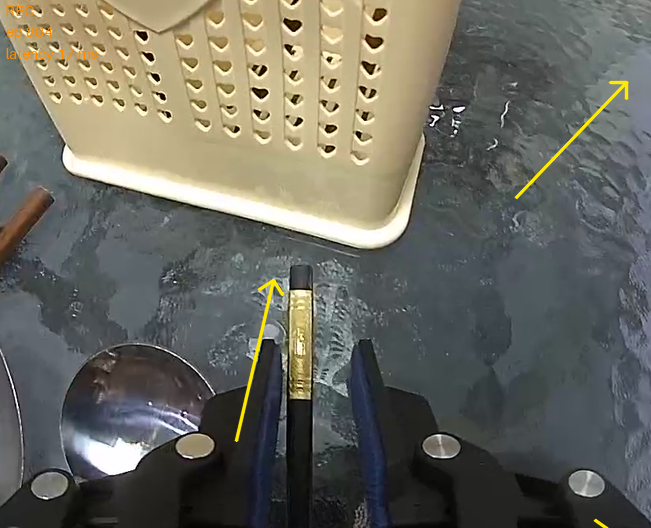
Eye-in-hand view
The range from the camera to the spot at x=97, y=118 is 14.0 centimeters.
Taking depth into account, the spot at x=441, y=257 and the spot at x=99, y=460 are 12.2 centimeters apart.
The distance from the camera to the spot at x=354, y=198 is 13.9 centimeters.
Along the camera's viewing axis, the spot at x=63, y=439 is 11.7 centimeters out.
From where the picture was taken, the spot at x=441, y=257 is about 15.5 centimeters away.
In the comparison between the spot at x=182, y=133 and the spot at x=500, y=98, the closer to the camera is the spot at x=182, y=133.
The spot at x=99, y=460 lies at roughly 11.5 centimeters from the camera.
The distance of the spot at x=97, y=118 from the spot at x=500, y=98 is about 16.9 centimeters.
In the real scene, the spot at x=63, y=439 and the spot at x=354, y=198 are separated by 11.1 centimeters, point to point.
